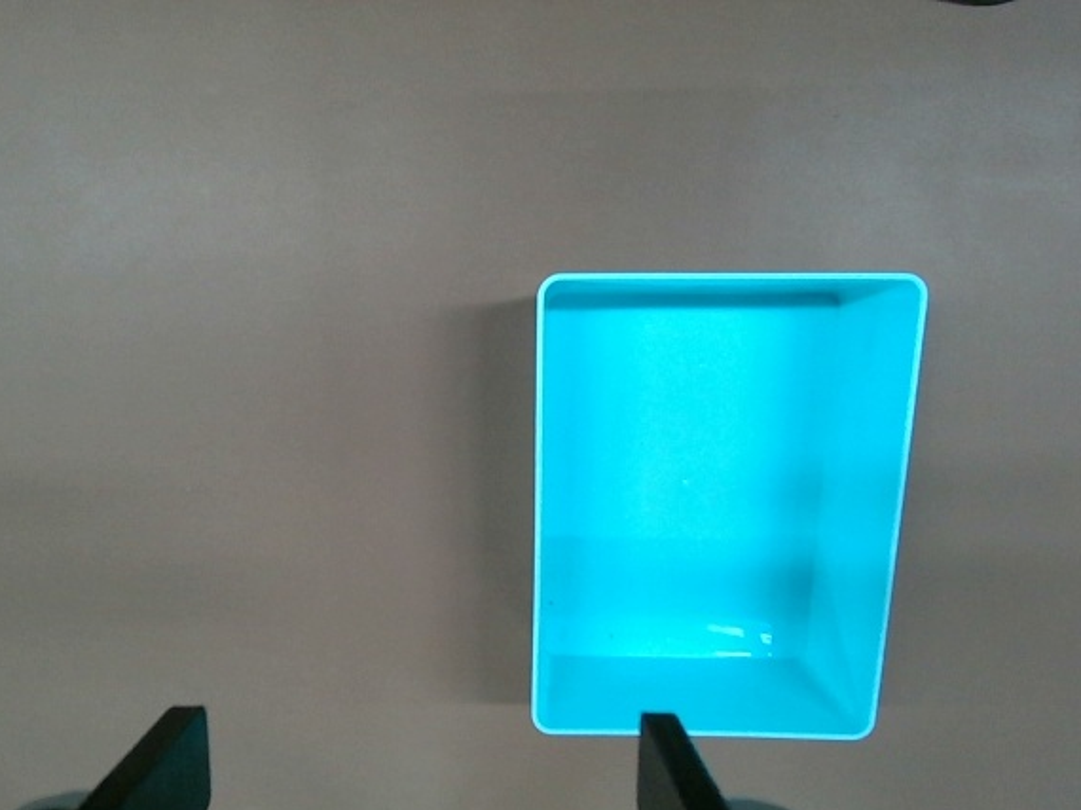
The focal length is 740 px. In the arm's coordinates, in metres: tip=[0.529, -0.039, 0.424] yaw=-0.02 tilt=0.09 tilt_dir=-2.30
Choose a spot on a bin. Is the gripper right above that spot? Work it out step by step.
Bin: at (721, 503)
Where the gripper would land: (491, 438)
Gap right in the picture ~ 0.176 m
Gap up in the picture ~ -0.051 m
Picture right, in the arm's axes = (cos(yaw), sin(yaw)) = (cos(-0.02), sin(-0.02)) = (1.000, -0.020)
Picture up, in the arm's axes = (-sin(yaw), cos(yaw)) = (0.020, 1.000)
Move = gap right * picture right + gap up * picture up = 0.176 * (1.000, -0.020) + (-0.051) * (0.020, 1.000) = (0.175, -0.055) m
Target = tip + move = (0.529, -0.039) + (0.175, -0.055) = (0.704, -0.094) m
Distance to move = sqrt(0.175**2 + (-0.055)**2) = 0.183 m
Lined up (within 0.02 m)? 0.183 >= 0.02, so no
